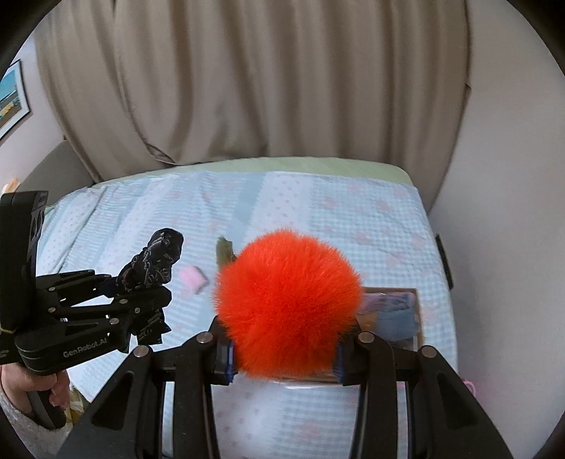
Let me know the depth of the point at (273, 124).
Roughly 0.763 metres from the viewpoint.
What distance is the point at (437, 176) from the camera at?
Its depth is about 0.678 metres.
I want to know how far the point at (173, 115) is from the point at (294, 218).
approx 0.659 metres
Give me the range from the camera to the point at (197, 194).
0.736 metres from the camera.
